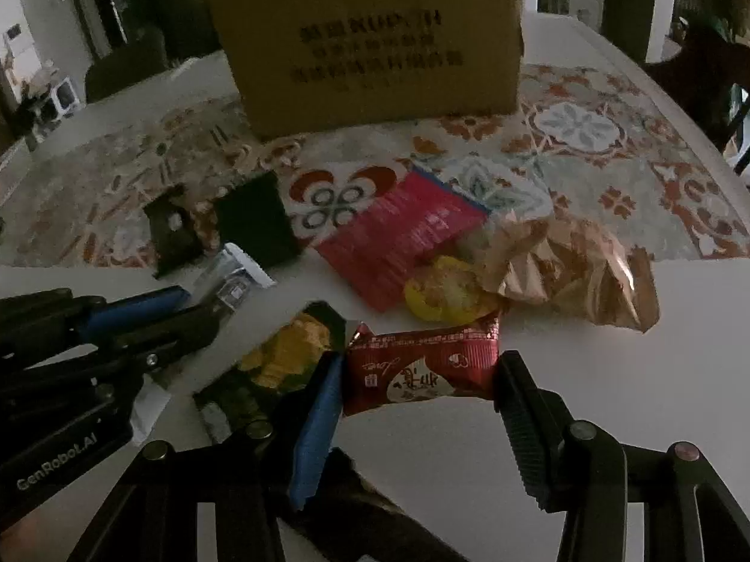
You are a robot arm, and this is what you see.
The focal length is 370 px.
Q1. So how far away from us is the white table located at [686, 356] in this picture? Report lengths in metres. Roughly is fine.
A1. Roughly 0.14 m

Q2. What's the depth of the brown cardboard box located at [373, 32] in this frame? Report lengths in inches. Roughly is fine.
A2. Roughly 9 in

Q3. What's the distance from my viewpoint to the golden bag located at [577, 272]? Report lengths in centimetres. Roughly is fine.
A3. Roughly 14 cm

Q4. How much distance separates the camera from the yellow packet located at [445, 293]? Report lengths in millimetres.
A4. Roughly 158 mm

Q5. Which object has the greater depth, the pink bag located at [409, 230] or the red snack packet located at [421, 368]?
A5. The pink bag

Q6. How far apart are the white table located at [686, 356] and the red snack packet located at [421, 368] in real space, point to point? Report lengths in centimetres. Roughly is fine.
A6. Roughly 13 cm

